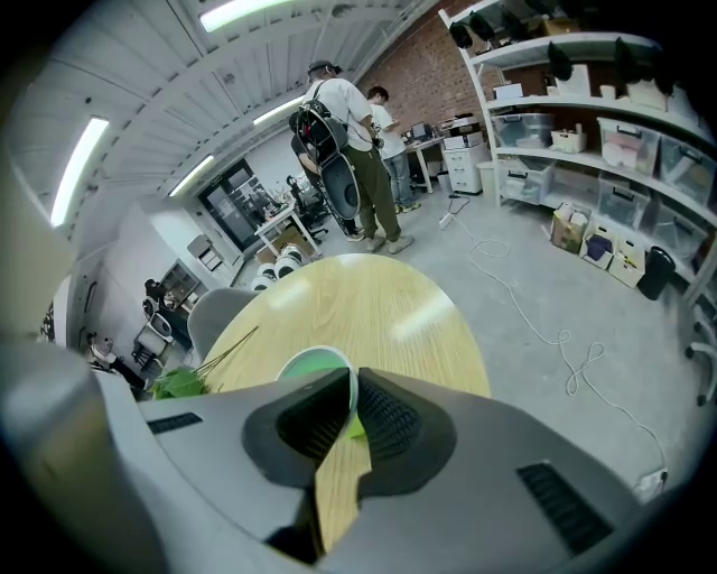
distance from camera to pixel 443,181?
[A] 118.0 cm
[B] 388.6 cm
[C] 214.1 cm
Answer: [C]
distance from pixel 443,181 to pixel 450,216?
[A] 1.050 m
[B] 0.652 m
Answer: [A]
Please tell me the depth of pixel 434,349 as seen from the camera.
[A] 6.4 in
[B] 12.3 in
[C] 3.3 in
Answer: [A]
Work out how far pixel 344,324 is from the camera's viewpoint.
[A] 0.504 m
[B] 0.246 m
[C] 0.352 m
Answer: [B]
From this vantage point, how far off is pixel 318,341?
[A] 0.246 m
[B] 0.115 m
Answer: [A]
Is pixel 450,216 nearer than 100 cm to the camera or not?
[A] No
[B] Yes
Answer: [A]
